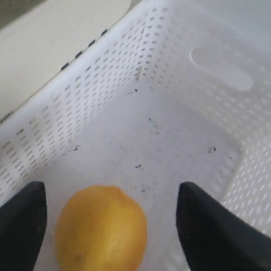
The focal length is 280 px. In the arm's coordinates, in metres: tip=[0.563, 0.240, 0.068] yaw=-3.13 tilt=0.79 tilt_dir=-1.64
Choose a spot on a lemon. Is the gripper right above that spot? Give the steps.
Lemon: pixel (101, 231)
Where the gripper would land: (104, 215)
Offset right in the image ≈ -0.002 m
Offset up in the image ≈ -0.009 m
Image right, in the arm's axes = (cos(yaw), sin(yaw)) = (cos(-3.13), sin(-3.13)) = (-1.000, -0.012)
Image up, in the arm's axes = (-sin(yaw), cos(yaw)) = (0.012, -1.000)
Move = offset right * image right + offset up * image up = -0.002 * (-1.000, -0.012) + (-0.009) * (0.012, -1.000) = (0.002, 0.009) m
Target = tip + move = (0.563, 0.240) + (0.002, 0.009) = (0.565, 0.249) m
Distance to move = sqrt(0.002^2 + 0.009^2) = 0.009 m
Lined up (within 0.02 m)? 0.009 < 0.02, so yes
